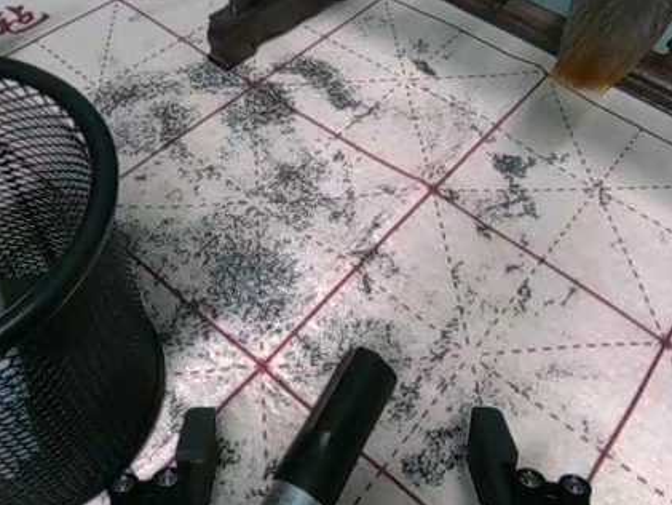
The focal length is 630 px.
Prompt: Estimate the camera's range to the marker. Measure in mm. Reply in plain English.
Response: The distance from the camera to the marker is 172 millimetres.

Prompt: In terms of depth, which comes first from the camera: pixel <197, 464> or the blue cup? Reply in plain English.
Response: There isn't a blue cup in this view.

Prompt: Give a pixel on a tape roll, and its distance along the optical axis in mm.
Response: I can't see the tape roll here.

